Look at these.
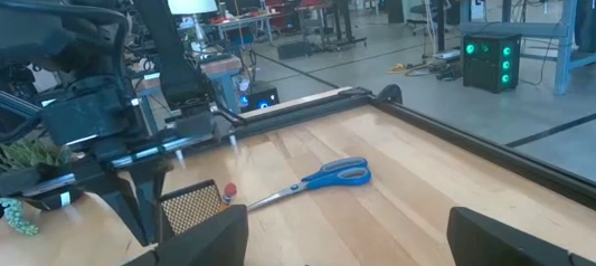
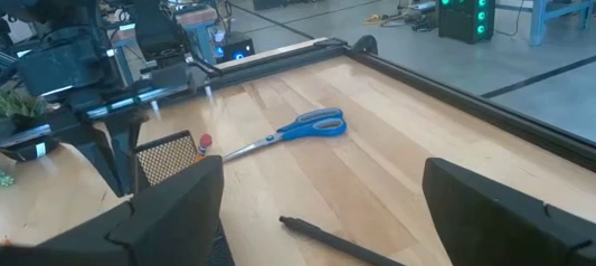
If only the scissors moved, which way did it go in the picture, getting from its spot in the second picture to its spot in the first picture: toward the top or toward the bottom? toward the bottom
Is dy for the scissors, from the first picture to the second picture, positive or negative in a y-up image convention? positive
